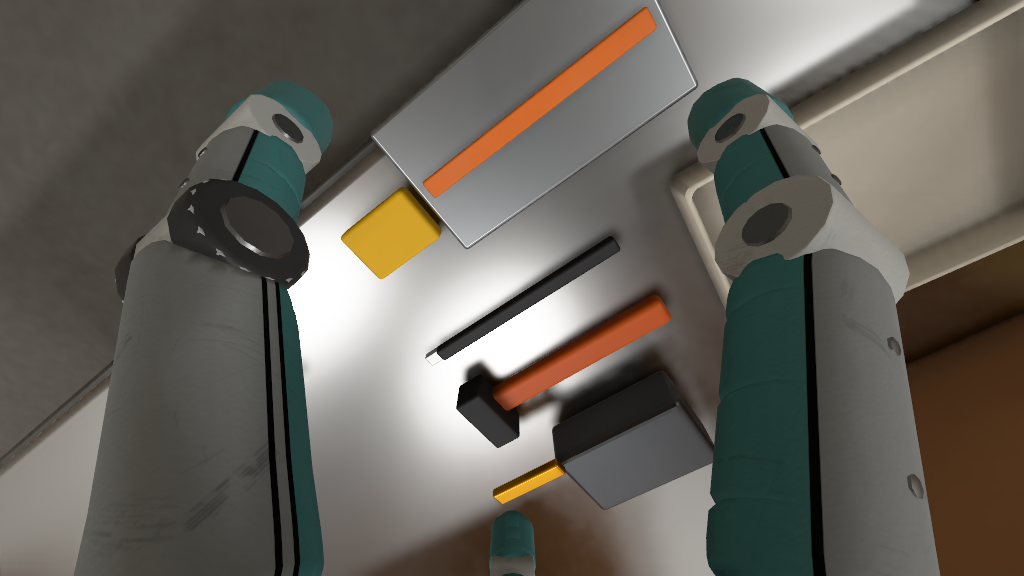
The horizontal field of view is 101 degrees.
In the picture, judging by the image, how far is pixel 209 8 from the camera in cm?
100.2

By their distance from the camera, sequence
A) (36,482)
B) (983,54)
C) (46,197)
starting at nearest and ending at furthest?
(983,54), (36,482), (46,197)

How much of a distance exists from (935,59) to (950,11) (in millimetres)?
30

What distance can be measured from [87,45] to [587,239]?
1402 mm

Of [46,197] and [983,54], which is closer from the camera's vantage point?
[983,54]

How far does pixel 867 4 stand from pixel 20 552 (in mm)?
1107

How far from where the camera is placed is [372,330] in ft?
1.36

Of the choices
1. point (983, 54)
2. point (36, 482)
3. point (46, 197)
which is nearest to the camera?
point (983, 54)

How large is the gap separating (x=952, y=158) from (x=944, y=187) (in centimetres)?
2.4

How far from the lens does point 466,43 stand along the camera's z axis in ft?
3.40

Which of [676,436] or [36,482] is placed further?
[36,482]

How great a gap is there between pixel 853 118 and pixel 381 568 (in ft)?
2.43

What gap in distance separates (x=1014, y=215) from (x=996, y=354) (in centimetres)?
13.2

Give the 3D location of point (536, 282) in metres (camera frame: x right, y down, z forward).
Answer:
(0.023, -0.005, 0.390)

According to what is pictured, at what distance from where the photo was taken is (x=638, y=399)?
0.42 metres

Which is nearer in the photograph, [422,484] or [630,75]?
[630,75]

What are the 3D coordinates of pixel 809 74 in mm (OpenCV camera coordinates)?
(219, -157, 311)

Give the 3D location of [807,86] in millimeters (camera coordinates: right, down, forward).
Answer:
(220, -150, 315)

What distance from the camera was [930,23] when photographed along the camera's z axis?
29.7 cm

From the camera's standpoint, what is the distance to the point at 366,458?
1.625ft

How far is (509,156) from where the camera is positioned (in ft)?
1.08

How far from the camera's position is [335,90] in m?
1.08

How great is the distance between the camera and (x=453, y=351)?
41.1cm
